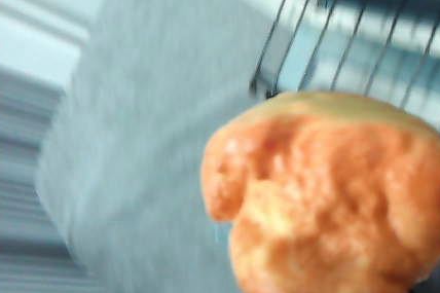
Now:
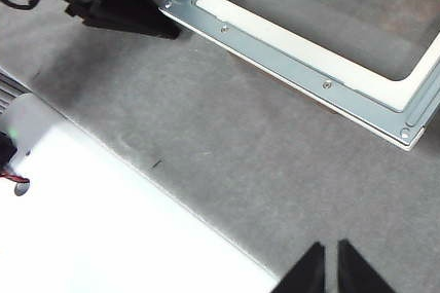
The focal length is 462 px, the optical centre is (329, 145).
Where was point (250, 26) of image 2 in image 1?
hidden
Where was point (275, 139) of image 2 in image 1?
out of view
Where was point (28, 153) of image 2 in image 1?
out of view
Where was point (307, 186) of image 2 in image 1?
out of view
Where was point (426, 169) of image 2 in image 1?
out of view
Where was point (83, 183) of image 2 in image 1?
out of view
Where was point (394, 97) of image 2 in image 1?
out of view
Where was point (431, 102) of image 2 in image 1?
out of view
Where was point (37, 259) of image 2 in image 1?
out of view
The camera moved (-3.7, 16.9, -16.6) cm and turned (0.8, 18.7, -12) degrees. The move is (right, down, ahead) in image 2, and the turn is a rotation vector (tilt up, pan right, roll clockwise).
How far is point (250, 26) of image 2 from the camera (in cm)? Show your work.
Same point in image 1: hidden, so can't triangulate
Depth by eye ≈ 41.9 cm
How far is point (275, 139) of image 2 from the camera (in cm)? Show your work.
Same point in image 1: out of view, so can't triangulate
Depth by eye ≈ 41.0 cm
